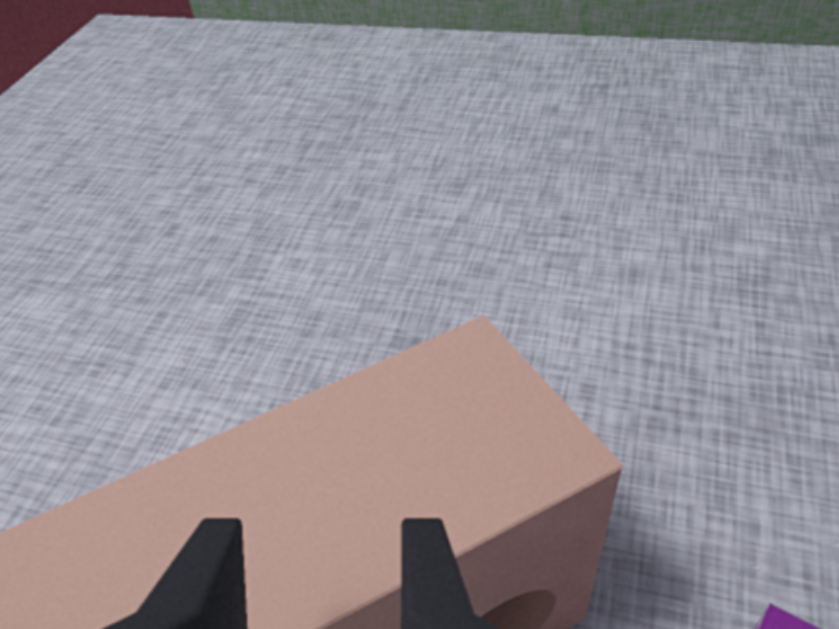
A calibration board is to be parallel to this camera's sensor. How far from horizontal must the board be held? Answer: 46 degrees
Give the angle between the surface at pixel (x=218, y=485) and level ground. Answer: 0 degrees
